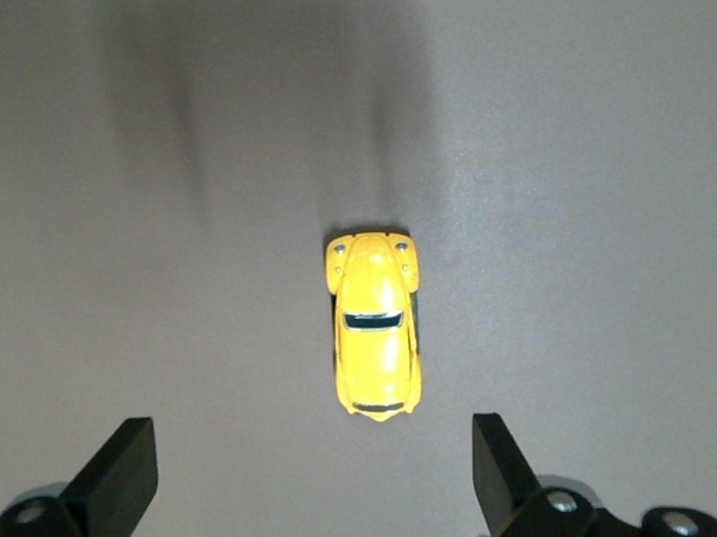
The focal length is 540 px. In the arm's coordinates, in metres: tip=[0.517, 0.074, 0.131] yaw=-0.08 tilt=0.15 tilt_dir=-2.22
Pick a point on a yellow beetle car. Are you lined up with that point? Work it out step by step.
Yellow beetle car: at (371, 266)
Where the gripper would land: (341, 309)
Offset right in the image ≈ 0.015 m
Offset up in the image ≈ 0.019 m
Image right, in the arm's axes = (cos(yaw), sin(yaw)) = (cos(-0.08), sin(-0.08)) = (0.997, -0.080)
Image up, in the arm's axes = (-sin(yaw), cos(yaw)) = (0.080, 0.997)
Move = offset right × image right + offset up × image up = 0.015 × (0.997, -0.080) + 0.019 × (0.080, 0.997) = (0.016, 0.018) m
Goal = tip + move = (0.517, 0.074) + (0.016, 0.018) = (0.533, 0.092) m
Distance to move = √(0.016² + 0.018²) = 0.024 m
Lined up (within 0.02 m)? 0.024 ≥ 0.02, so no
